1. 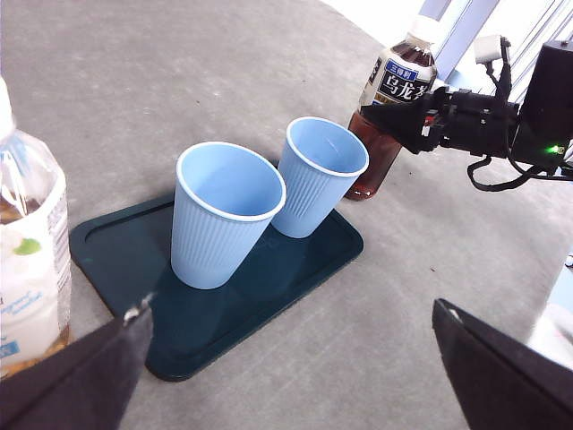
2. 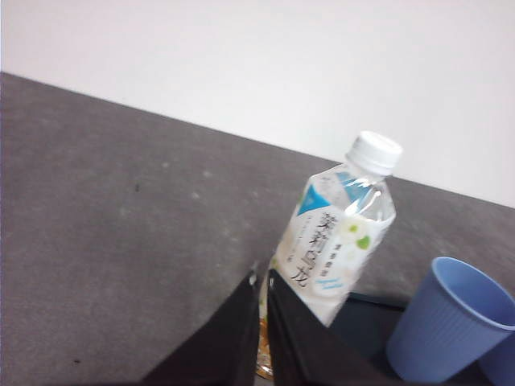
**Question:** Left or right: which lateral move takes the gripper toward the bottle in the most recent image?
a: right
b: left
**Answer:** a

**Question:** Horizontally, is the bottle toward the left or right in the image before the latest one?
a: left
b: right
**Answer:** b

